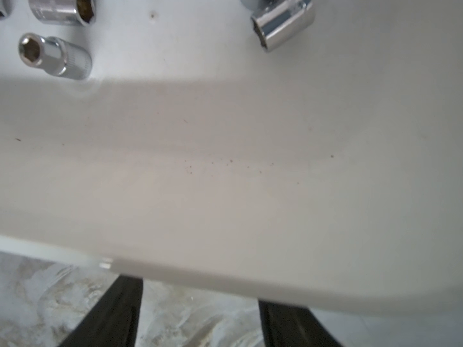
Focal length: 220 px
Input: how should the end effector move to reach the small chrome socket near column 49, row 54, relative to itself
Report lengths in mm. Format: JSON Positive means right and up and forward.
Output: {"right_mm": -67, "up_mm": 82, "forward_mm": 40}
